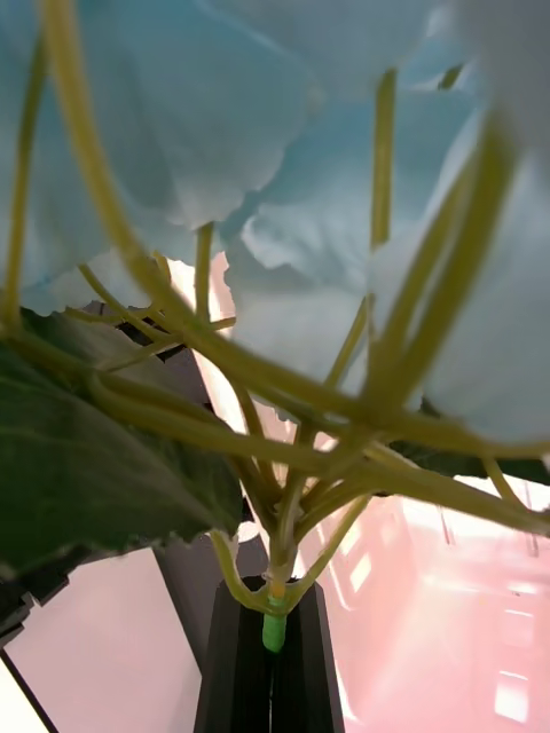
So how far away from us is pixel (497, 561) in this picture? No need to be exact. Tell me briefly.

Roughly 28cm from the viewpoint.

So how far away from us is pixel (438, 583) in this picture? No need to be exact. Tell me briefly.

Roughly 29cm from the viewpoint.

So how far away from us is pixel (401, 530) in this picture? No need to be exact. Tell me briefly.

Roughly 30cm from the viewpoint.

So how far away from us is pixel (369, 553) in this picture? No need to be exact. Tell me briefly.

Roughly 27cm from the viewpoint.

